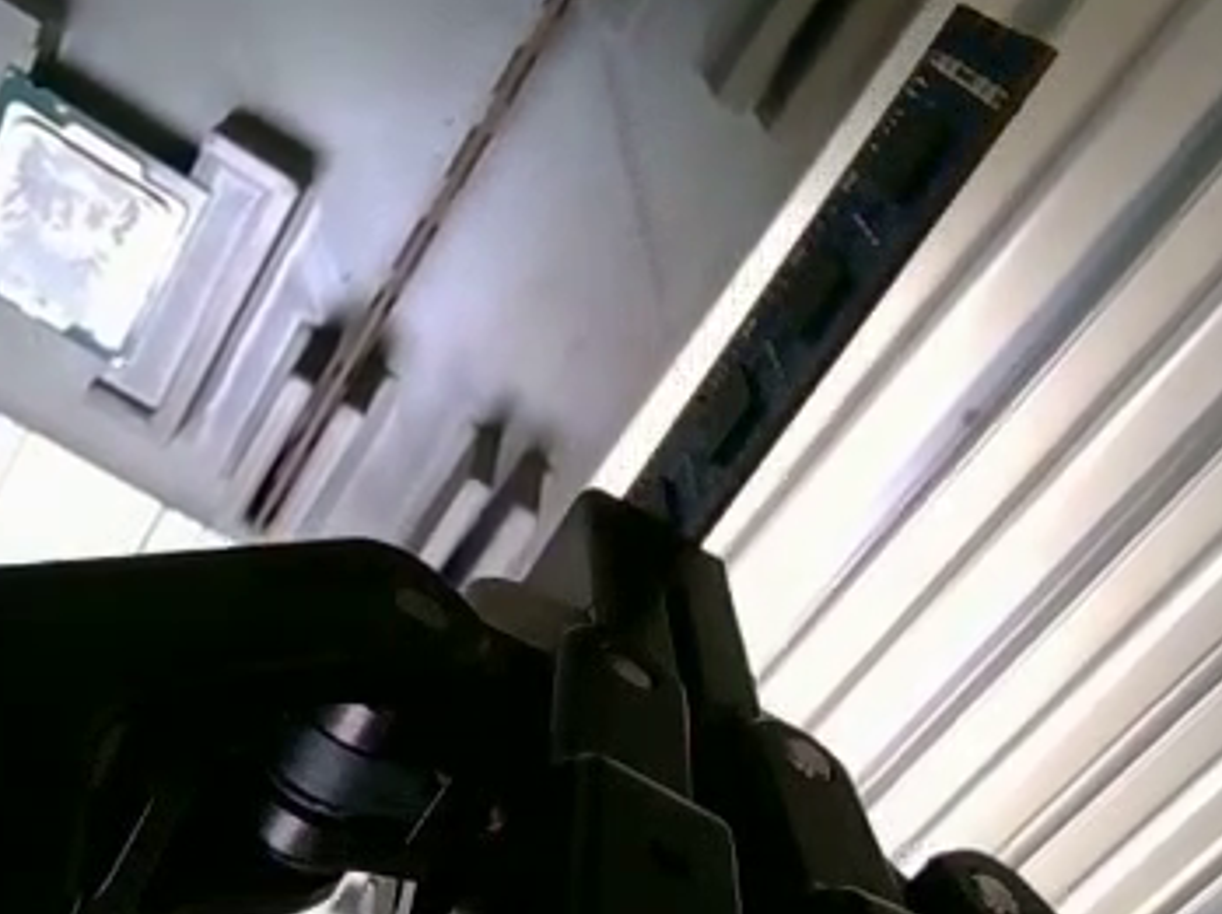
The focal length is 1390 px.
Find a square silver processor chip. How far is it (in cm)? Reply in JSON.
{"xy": [68, 225], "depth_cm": 23.7}
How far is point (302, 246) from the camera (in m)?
0.247
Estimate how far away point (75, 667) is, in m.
0.088
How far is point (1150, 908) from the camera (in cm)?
32.7
